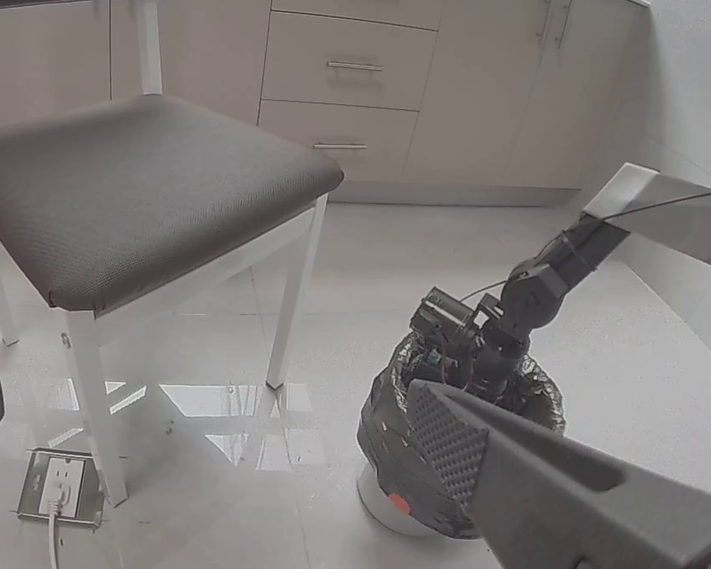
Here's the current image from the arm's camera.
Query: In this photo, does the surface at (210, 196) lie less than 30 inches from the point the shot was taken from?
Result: Yes.
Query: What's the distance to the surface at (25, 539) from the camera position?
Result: Somewhere near 17.7 inches.
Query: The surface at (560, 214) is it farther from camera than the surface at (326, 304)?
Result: Yes.
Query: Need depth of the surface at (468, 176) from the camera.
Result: The camera is 54.0 inches from the surface at (468, 176).
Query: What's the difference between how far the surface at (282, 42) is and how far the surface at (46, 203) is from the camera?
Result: 23.2 inches more distance.
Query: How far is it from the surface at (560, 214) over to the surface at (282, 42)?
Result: 49.8 inches or so.
